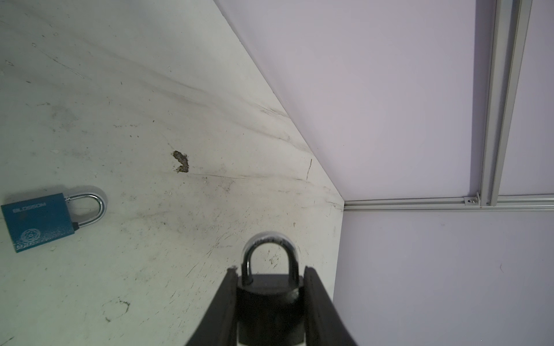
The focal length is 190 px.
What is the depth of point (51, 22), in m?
0.194
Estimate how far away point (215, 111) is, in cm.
33.5
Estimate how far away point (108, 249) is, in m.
0.207
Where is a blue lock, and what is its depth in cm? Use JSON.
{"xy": [47, 227], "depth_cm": 16.8}
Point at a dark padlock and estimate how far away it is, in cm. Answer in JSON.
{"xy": [270, 294], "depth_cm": 7.7}
